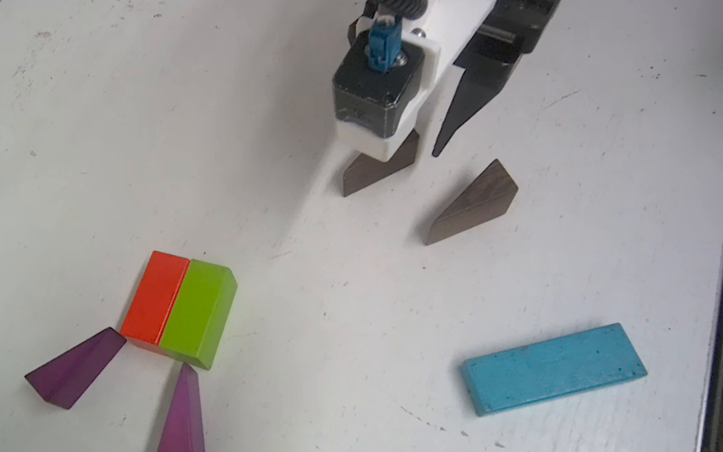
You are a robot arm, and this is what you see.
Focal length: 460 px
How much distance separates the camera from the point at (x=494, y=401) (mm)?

282 mm

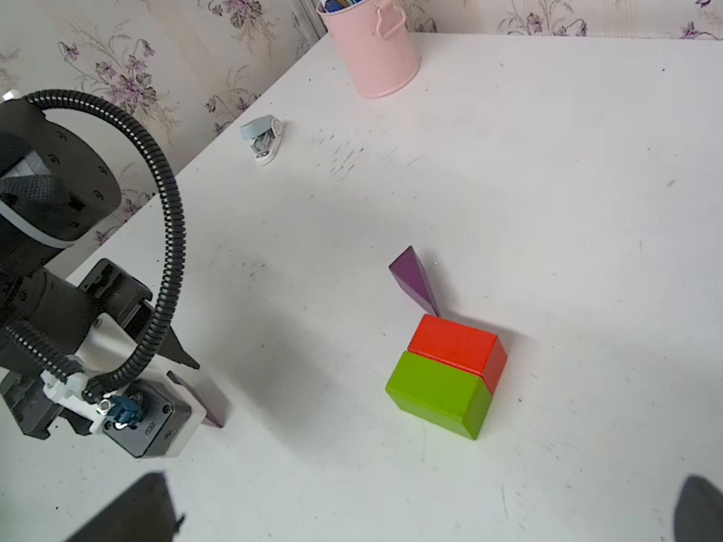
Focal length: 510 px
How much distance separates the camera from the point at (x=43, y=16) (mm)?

645 mm

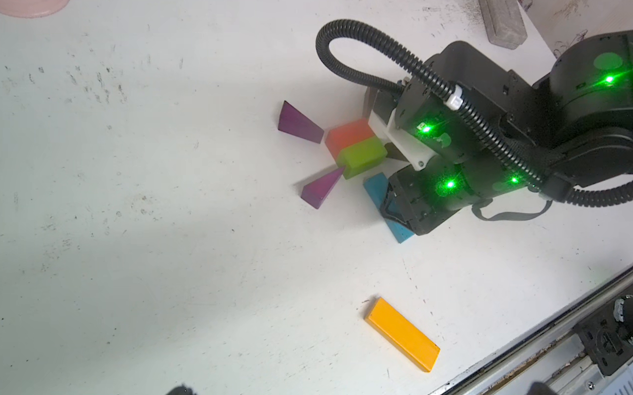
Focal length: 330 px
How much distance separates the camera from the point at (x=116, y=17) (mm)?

478 mm

